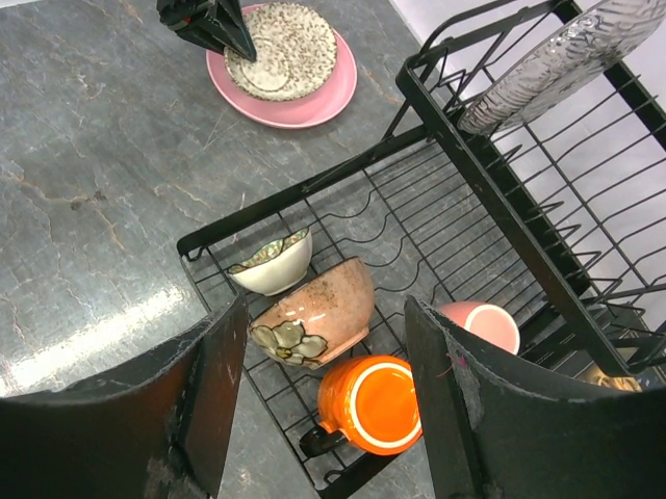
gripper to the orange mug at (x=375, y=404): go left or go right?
Right
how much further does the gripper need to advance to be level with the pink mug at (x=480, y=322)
Roughly 11.2 cm
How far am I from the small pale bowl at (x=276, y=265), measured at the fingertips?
Roughly 24.8 cm
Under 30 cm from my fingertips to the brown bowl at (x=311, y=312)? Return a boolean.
True
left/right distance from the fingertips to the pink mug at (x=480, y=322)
Right 14.1 cm
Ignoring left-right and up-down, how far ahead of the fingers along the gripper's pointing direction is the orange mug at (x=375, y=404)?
Roughly 4.5 cm
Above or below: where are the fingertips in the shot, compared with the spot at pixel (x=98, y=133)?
Below
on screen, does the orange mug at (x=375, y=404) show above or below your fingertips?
Below
